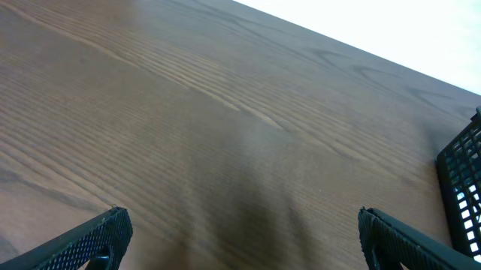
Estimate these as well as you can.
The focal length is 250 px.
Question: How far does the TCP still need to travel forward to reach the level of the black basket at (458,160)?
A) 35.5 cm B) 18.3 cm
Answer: B

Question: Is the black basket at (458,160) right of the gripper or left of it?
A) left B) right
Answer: B

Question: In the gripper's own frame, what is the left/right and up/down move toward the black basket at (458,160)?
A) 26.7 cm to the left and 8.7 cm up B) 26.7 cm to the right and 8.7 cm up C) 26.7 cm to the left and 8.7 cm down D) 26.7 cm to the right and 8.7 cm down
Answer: D

